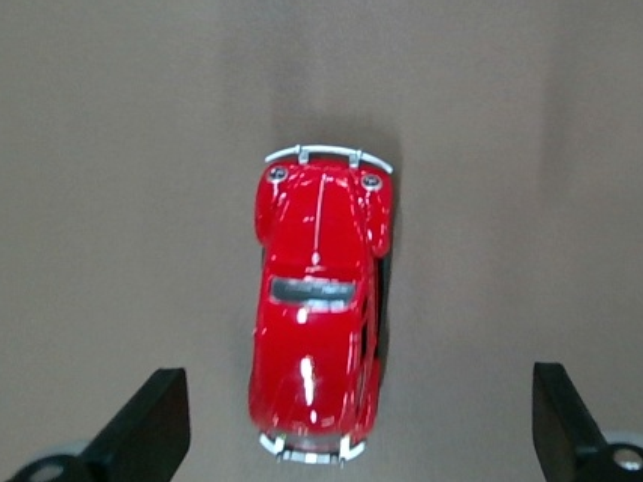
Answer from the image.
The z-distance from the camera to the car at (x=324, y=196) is eighteen centimetres.
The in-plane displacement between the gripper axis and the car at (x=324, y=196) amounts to one centimetre to the left and five centimetres up.
